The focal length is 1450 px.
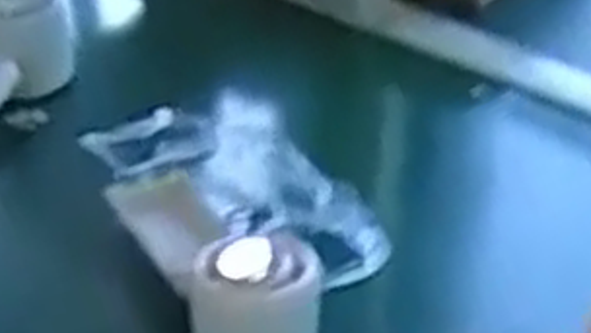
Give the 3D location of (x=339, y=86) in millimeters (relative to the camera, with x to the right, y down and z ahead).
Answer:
(35, -64, 1170)

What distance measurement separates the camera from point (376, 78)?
1.112 meters

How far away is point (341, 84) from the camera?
3.831 ft

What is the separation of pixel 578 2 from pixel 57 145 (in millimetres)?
463

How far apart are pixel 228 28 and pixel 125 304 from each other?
16.66 inches

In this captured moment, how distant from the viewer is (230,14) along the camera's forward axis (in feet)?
3.807

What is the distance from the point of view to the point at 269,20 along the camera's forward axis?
113.1 centimetres

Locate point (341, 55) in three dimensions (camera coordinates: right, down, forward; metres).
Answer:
(0.035, -0.084, 1.107)

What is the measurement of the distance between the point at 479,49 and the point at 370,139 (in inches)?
9.78

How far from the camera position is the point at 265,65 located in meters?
1.192

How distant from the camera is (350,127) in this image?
119.7 centimetres

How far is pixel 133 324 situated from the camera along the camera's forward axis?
0.803 metres

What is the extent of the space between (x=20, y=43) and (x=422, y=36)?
26.9cm

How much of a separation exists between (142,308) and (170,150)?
0.098m

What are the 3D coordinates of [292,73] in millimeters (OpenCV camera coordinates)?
(-2, -75, 1181)

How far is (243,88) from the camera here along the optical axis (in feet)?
4.064

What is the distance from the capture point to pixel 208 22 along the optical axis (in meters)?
1.195
